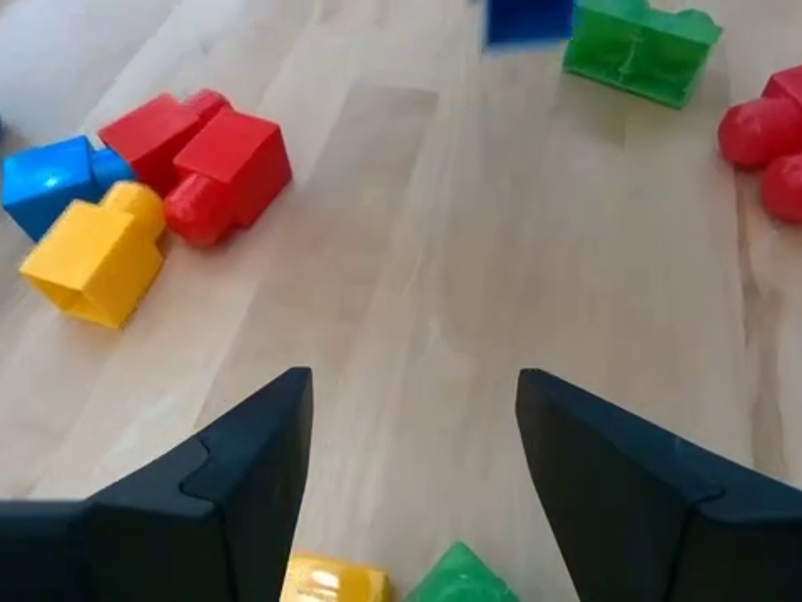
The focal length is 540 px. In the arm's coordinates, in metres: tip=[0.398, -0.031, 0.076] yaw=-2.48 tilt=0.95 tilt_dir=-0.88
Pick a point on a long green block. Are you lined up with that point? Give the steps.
Long green block: pixel (639, 49)
Spot straight below the gripper: (408, 506)
Gap right in the image ≈ 0.119 m
Gap up in the image ≈ 0.200 m
Image right, in the arm's axes = (cos(yaw), sin(yaw)) = (cos(-2.48), sin(-2.48)) = (-0.789, -0.614)
Image up, in the arm's axes = (-sin(yaw), cos(yaw)) = (0.614, -0.789)
Move = gap right × image right + gap up × image up = 0.119 × (-0.789, -0.614) + 0.200 × (0.614, -0.789) = (0.029, -0.231) m
Goal = tip + move = (0.398, -0.031) + (0.029, -0.231) = (0.427, -0.262) m
Distance to move = √(0.029² + (-0.231)²) = 0.233 m
Lined up (within 0.02 m)? 0.233 ≥ 0.02, so no
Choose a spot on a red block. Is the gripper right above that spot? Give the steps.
Red block: pixel (231, 166)
Spot straight below the gripper: (408, 506)
Gap right in the image ≈ -0.067 m
Gap up in the image ≈ 0.128 m
Image right, in the arm's axes = (cos(yaw), sin(yaw)) = (cos(-2.48), sin(-2.48)) = (-0.789, -0.614)
Image up, in the arm's axes = (-sin(yaw), cos(yaw)) = (0.614, -0.789)
Move = gap right × image right + gap up × image up = -0.067 × (-0.789, -0.614) + 0.128 × (0.614, -0.789) = (0.131, -0.060) m
Goal = tip + move = (0.398, -0.031) + (0.131, -0.060) = (0.529, -0.091) m
Distance to move = √(0.131² + (-0.060)²) = 0.144 m
Lined up (within 0.02 m)? 0.144 ≥ 0.02, so no
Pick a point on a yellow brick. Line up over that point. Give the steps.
Yellow brick: pixel (94, 261)
Spot straight below the gripper: (408, 506)
Gap right in the image ≈ -0.114 m
Gap up in the image ≈ 0.083 m
Image right, in the arm's axes = (cos(yaw), sin(yaw)) = (cos(-2.48), sin(-2.48)) = (-0.789, -0.614)
Image up, in the arm's axes = (-sin(yaw), cos(yaw)) = (0.614, -0.789)
Move = gap right × image right + gap up × image up = -0.114 × (-0.789, -0.614) + 0.083 × (0.614, -0.789) = (0.141, 0.005) m
Goal = tip + move = (0.398, -0.031) + (0.141, 0.005) = (0.539, -0.026) m
Distance to move = √(0.141² + 0.005²) = 0.141 m
Lined up to begin with (within 0.02 m)? 0.141 ≥ 0.02, so no
